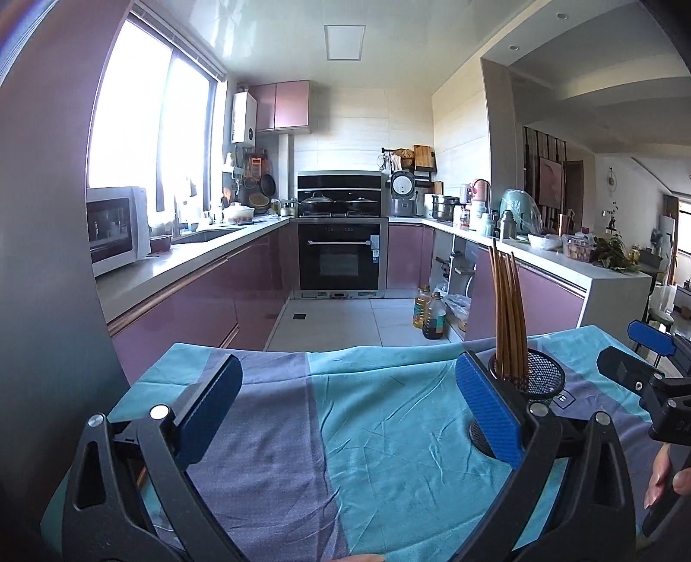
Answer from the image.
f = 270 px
the depth at the point at (418, 188)? [feet] A rough figure will do. Digits only.
Answer: 9
What's the z-distance of the point at (416, 100) from the camera? [feet] A rough figure will do. Digits only.
Answer: 8
Less than 3 ft from the camera: is that where the point at (464, 273) is?
Answer: no
Estimate the camera's range to the point at (351, 333). [feet] A rough figure will do. Digits only.
Answer: 6
Taking 2 ft as the threshold, is the point at (507, 307) beyond it from the camera?
Answer: no
Tell me the distance between the point at (416, 100) and the point at (407, 434). [feet] A rough figure will do. Digits only.
Answer: 11
Can you see whether the point at (294, 499) or the point at (407, 434) is farther from the camera?
Answer: point at (407, 434)
Could you work out the distance between the point at (294, 499) and the point at (507, 307)? [feet] A rough figure will do. Digits only.
Answer: 1
